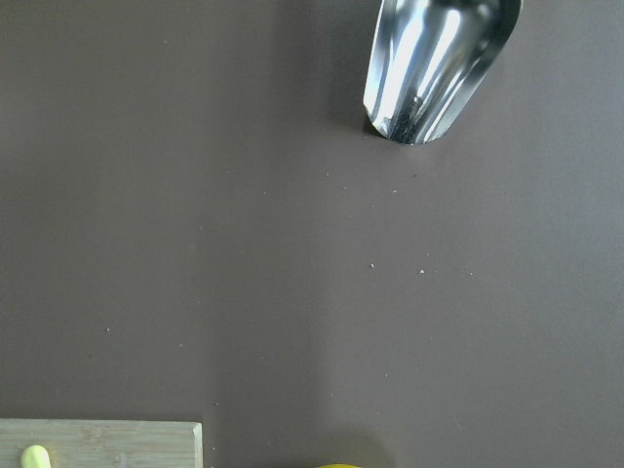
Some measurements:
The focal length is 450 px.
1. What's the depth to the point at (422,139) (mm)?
354 millimetres
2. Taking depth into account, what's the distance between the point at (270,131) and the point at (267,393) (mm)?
218 millimetres
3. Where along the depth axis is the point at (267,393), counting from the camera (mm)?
372 millimetres
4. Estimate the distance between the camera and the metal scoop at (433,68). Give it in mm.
343 millimetres
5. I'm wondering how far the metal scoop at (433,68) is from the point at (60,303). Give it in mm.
366 millimetres
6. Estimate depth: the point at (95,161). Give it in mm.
392 millimetres
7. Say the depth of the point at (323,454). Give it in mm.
366 millimetres
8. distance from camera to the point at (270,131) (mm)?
378 millimetres
